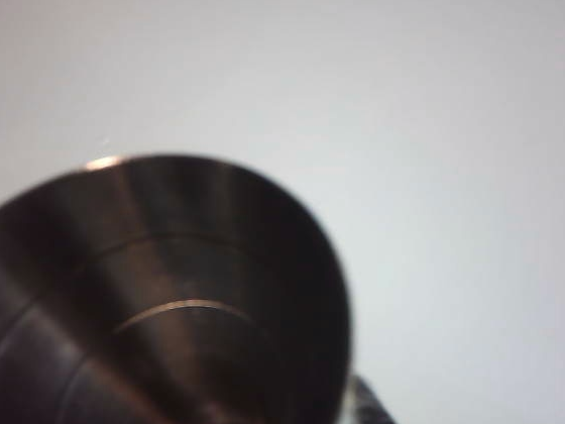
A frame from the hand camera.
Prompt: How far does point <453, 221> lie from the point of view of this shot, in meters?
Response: 0.198

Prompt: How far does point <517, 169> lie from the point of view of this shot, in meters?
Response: 0.214

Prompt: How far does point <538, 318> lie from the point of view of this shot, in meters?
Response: 0.165

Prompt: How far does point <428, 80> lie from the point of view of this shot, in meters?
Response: 0.267

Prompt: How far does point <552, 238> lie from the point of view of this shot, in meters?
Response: 0.187

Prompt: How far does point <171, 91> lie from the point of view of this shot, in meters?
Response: 0.286

